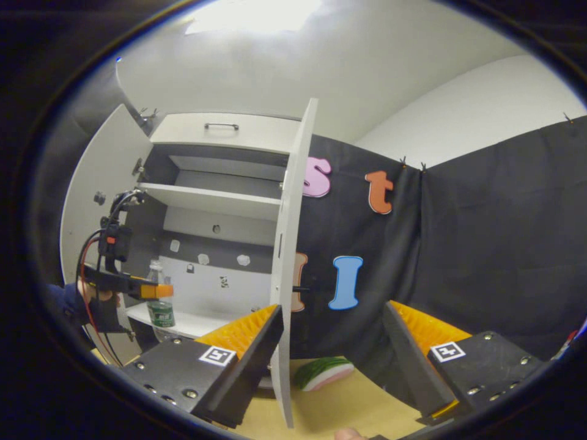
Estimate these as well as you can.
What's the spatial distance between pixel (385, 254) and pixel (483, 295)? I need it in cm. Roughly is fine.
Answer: 53 centimeters
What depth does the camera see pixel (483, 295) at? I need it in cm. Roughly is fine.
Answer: 44 centimeters
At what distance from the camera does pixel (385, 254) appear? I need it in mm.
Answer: 859 millimeters
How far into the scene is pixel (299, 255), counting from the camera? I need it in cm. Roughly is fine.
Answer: 81 centimeters
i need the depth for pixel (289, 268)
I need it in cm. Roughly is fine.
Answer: 21 centimeters
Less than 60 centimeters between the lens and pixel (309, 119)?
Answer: Yes
